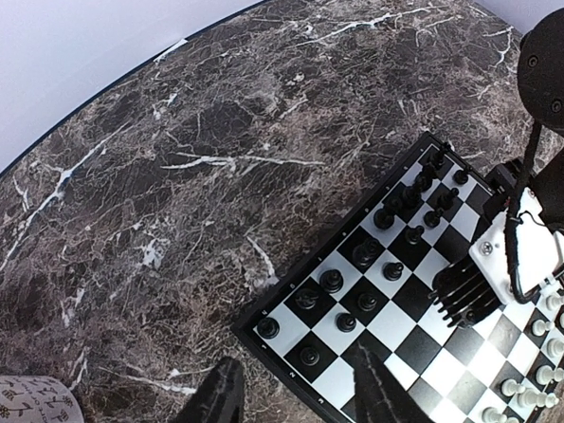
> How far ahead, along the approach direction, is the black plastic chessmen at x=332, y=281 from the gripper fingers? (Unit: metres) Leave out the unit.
0.144
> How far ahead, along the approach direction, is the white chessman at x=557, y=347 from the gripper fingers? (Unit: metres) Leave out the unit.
0.079
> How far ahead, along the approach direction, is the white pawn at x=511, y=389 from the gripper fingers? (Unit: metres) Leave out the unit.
0.061
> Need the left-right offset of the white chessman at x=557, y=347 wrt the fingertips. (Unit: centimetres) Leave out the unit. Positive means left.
-25.5
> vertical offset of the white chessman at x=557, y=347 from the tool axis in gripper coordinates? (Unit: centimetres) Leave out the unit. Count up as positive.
-13.5
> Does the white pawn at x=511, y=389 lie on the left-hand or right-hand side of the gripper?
right
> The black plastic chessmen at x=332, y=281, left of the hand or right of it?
right
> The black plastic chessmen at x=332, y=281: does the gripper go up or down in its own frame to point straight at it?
down
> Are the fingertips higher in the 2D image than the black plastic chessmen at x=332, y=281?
no
